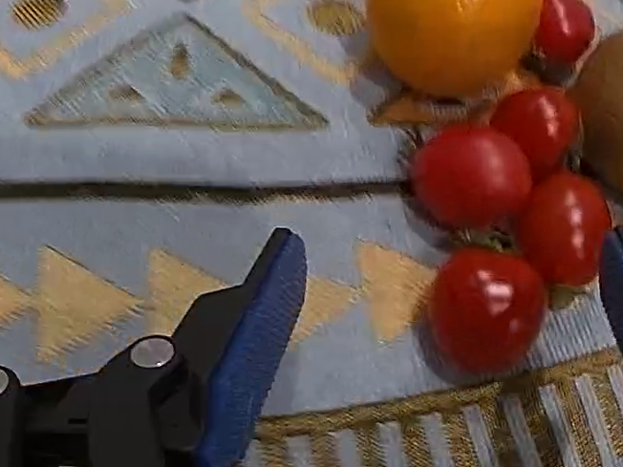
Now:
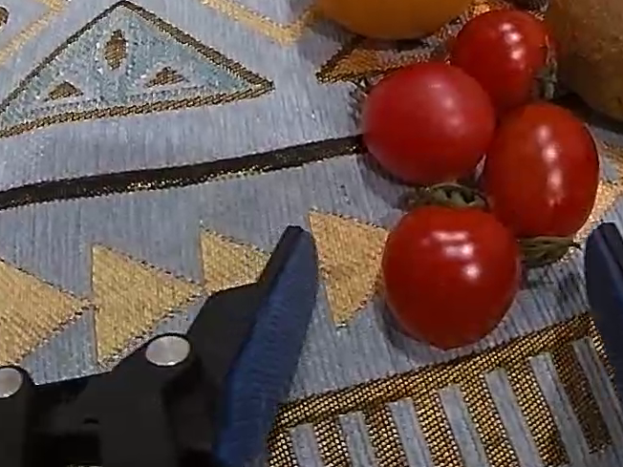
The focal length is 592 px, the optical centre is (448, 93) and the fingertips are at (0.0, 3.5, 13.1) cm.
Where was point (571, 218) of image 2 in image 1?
[587, 271]
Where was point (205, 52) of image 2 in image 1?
[266, 80]
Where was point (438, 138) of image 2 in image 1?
[483, 191]
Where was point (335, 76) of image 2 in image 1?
[384, 122]
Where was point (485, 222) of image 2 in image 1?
[520, 267]
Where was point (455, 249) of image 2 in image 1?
[495, 288]
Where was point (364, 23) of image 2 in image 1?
[421, 79]
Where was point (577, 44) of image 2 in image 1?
[602, 125]
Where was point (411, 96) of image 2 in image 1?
[462, 152]
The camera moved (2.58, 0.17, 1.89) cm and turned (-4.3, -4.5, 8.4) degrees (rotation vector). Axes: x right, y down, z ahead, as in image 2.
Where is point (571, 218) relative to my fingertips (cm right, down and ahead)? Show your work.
Same point in image 1: (587, 271)
Lens distortion: small
With the camera's turn undone = (587, 271) rotated by (4.3, 4.5, -8.4) degrees = (656, 202)
Shift in x = 656 − 571 = 85 px
Pixels from centre = 656 − 448 = 208 px
Depth = (focal length × move right − pixels from centre × move ahead) ÷ shift = (592 × 2.58 − 208 × 1.89) ÷ 85 = (1527.36 − 393.12) ÷ 85 = 1134.24 ÷ 85 = 13.3 cm
Right of the camera = (x − centre x) × depth ÷ focal length = (571 − 448) × 13.3 ÷ 592 = 2.8 cm
Down from the camera = (y − centre y) × depth ÷ focal length = (218 − 93) × 13.3 ÷ 592 = 2.8 cm
From the fingertips = (right, down, depth) − fingertips = (2.8, 2.8, 13.3) − (0.0, 3.5, 13.1) = (2.8, -0.7, 0.2) cm
Is that point where the fingertips would close? maybe
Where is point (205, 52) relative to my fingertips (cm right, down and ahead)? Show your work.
Same point in image 1: (266, 80)
Lens distortion: too large to triangulate
Depth ≈ 15.3 cm
Right of the camera ≈ -6.7 cm
Down from the camera ≈ -1.2 cm
From the fingertips = (right, down, depth) − fingertips = (-6.7, -1.2, 15.3) − (0.0, 3.5, 13.1) = (-6.7, -4.7, 2.2) cm
Is that point where the fingertips would close? no
